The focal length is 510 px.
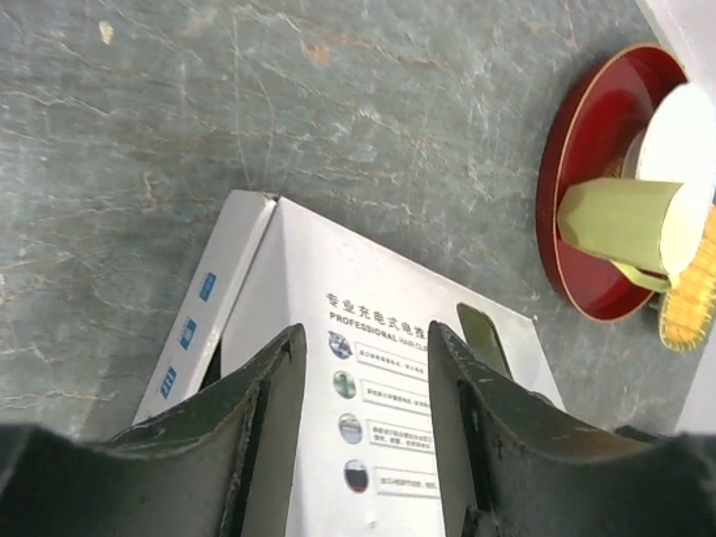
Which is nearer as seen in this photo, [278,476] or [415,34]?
[278,476]

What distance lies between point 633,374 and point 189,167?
65.9cm

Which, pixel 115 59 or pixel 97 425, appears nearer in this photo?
pixel 115 59

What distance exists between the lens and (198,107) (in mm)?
300

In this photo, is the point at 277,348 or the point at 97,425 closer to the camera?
the point at 277,348

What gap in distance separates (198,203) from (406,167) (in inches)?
6.41

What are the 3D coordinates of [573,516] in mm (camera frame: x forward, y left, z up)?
(50, -21, -25)

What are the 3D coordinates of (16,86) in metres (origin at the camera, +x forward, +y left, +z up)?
(0.249, 0.166, 0.088)

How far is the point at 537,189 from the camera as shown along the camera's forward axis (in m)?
0.491

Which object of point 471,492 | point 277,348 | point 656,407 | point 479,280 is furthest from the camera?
point 656,407

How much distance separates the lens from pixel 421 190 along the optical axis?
410mm

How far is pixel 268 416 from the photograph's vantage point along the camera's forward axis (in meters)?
0.092

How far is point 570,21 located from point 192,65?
36.6 centimetres

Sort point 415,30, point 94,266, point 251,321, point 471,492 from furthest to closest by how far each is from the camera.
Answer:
point 415,30
point 94,266
point 251,321
point 471,492

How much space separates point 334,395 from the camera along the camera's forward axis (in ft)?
0.749

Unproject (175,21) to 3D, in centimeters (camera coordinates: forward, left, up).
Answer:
(28.3, 10.1, 13.7)

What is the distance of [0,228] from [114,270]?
5.7 centimetres

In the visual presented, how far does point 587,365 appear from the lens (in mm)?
619

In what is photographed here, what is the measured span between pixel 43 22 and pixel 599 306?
22.75 inches

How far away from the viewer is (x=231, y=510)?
0.231 ft

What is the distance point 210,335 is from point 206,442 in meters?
0.211

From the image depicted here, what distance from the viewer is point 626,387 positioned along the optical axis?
694 millimetres

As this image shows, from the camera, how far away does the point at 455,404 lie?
0.096 metres
